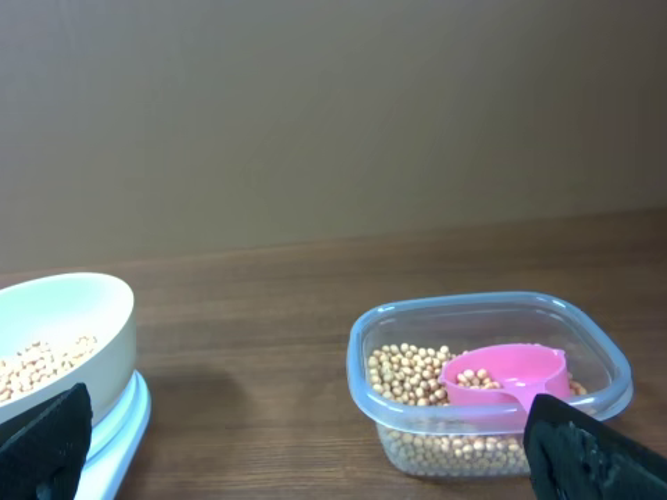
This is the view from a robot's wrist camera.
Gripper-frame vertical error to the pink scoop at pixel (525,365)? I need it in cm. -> down 12.6 cm
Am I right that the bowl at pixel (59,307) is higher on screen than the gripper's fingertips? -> yes
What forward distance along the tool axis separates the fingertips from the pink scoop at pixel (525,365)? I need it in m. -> 0.171 m
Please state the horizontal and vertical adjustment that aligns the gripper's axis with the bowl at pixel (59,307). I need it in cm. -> left 21.6 cm / down 13.4 cm
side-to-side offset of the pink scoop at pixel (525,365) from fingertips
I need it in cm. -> right 14.4 cm
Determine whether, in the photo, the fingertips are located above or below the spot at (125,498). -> above
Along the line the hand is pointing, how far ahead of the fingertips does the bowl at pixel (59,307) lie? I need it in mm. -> 254 mm
